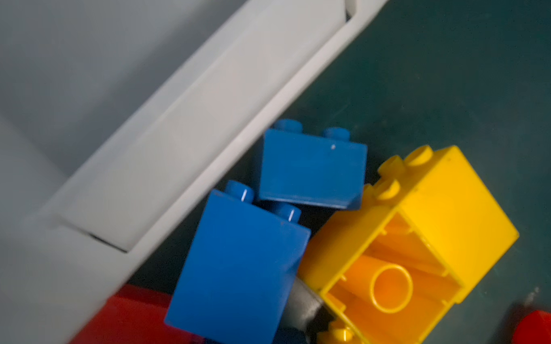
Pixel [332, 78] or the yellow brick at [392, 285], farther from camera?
pixel [332, 78]

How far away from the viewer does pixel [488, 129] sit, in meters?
about 0.133 m

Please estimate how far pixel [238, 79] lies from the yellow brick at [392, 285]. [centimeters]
about 6.9 cm

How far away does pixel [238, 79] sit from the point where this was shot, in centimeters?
about 6.9 cm

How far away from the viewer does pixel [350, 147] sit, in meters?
about 0.087 m

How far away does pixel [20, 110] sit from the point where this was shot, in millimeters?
about 95 mm

